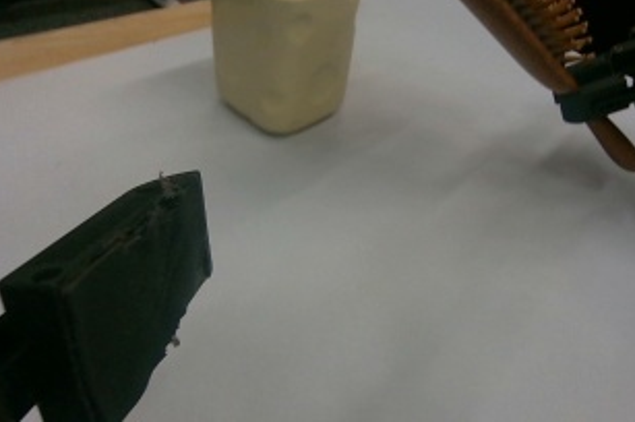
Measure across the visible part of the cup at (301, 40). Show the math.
Actual size: about 9.7 cm
Opposite edges: (214, 40), (352, 40)
Apparent size = 352 - 214 = 138 px
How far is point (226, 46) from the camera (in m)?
0.313
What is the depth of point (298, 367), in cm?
21.7
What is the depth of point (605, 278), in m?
0.297
